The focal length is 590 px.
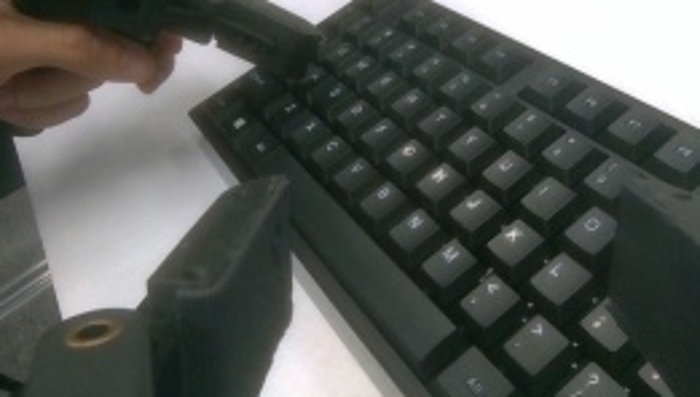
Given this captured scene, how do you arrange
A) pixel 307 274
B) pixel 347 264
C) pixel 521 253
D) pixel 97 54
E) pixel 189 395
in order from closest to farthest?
pixel 189 395 → pixel 521 253 → pixel 347 264 → pixel 307 274 → pixel 97 54

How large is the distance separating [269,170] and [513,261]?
11.1 centimetres

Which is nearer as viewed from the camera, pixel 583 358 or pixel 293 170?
pixel 583 358

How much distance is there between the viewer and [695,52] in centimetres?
23.1

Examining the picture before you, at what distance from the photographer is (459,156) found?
0.676 feet

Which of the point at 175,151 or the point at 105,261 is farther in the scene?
the point at 175,151

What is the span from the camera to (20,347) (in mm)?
1116

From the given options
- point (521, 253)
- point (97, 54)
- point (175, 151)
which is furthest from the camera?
point (175, 151)

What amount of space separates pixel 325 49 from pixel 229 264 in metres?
0.225

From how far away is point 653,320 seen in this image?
0.086m

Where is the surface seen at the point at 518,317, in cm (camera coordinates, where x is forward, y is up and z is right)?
(16.4, -3.4, 4.8)

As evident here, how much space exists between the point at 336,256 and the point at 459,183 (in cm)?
4.9

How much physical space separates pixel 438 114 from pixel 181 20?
10.7cm

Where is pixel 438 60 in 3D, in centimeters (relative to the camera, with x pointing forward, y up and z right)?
(24.4, 5.9, 3.8)

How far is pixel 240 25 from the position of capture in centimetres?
24.4

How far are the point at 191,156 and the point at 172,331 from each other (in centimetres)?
23.2

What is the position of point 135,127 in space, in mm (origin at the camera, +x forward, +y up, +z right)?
(325, 39, -115)

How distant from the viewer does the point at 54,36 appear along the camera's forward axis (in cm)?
23.7

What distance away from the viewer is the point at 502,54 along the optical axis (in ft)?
0.766

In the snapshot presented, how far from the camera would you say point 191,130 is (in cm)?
30.6

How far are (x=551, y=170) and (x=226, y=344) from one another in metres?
0.148

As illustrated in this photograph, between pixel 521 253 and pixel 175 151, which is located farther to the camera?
pixel 175 151

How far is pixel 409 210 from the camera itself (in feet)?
0.665
